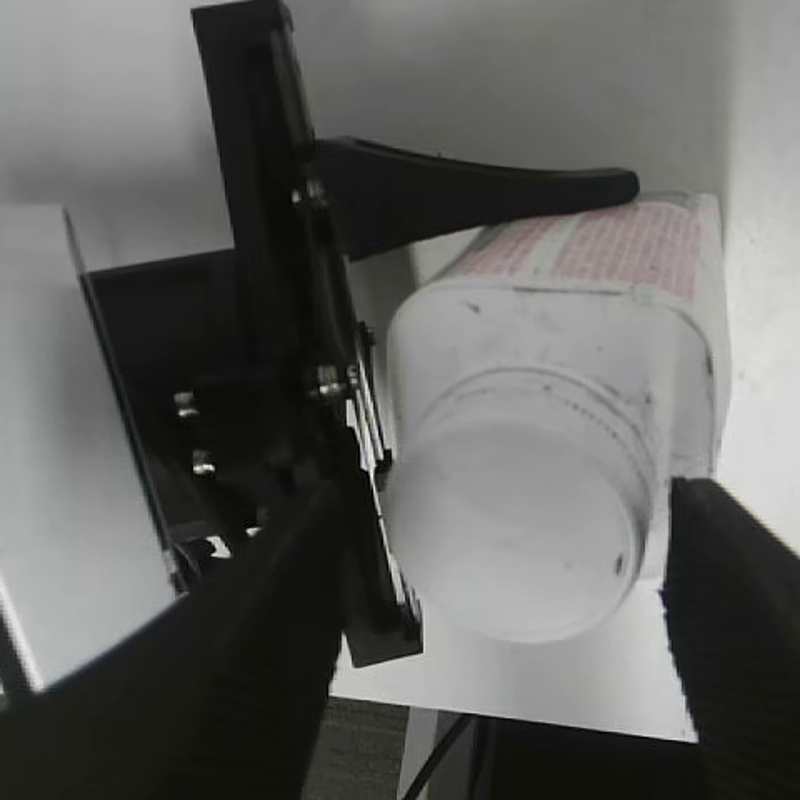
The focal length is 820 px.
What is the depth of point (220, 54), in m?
0.17
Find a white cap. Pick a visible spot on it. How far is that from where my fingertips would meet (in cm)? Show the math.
Where the fingertips would meet: pixel (506, 541), depth ~ 12.1 cm
White cap: pixel (519, 492), depth ~ 10.8 cm
Forward = object depth - fingertip depth = 10.8 - 12.1 = -1.3 cm
Right of the fingertips ~ 0.2 cm
Down from the fingertips ~ -0.9 cm
Straight-line distance = sqrt(forward**2 + right**2 + down**2) = sqrt((-1.3)**2 + 0.2**2 + (-0.9)**2) = 1.6 cm
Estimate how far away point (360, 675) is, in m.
0.32
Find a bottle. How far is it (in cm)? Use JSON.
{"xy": [560, 362], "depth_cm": 12.3}
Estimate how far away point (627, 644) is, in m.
0.28
